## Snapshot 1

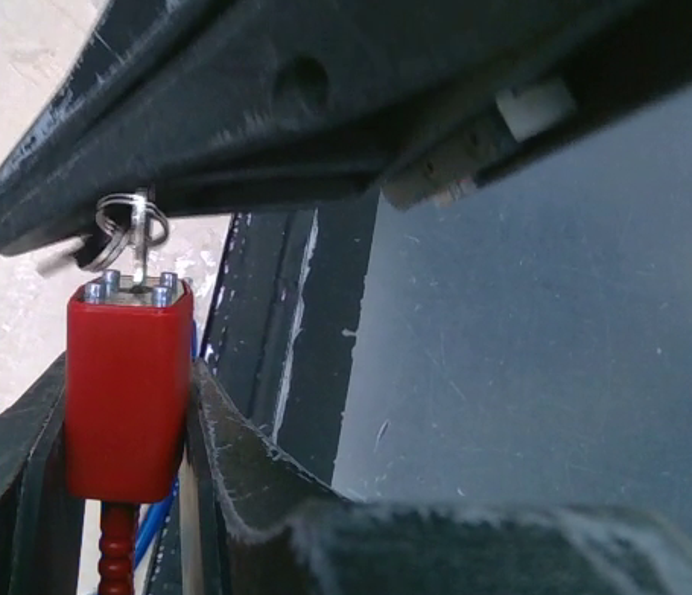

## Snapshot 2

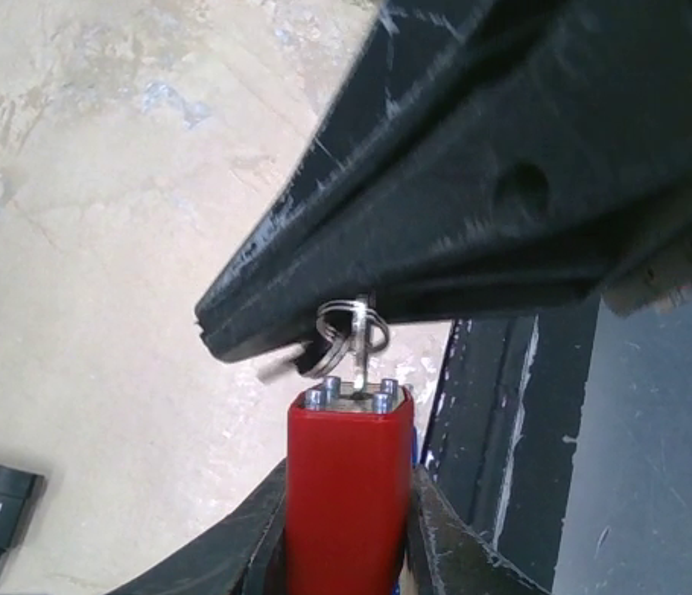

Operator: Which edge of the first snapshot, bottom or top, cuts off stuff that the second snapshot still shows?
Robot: top
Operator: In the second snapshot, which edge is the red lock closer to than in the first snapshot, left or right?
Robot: right
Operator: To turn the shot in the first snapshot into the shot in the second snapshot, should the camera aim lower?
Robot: no
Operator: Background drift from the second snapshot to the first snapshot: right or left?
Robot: left
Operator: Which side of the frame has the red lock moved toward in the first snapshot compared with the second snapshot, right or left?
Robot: left
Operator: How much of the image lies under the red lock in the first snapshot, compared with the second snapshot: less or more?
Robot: more
